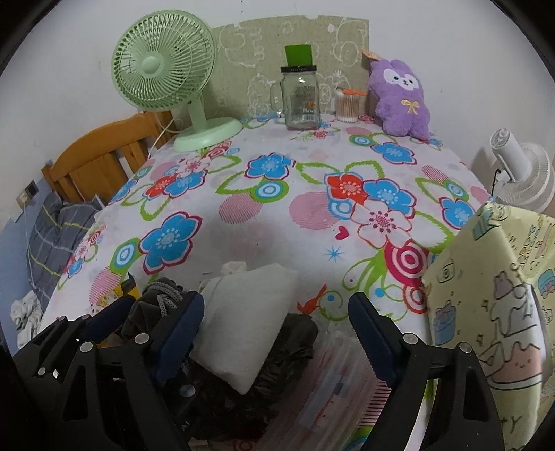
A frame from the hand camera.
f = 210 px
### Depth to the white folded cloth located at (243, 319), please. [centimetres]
10.6 cm

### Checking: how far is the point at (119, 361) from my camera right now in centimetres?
5.1 cm

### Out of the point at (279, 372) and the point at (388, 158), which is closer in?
the point at (279, 372)

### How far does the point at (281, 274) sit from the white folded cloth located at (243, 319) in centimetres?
3.7 cm

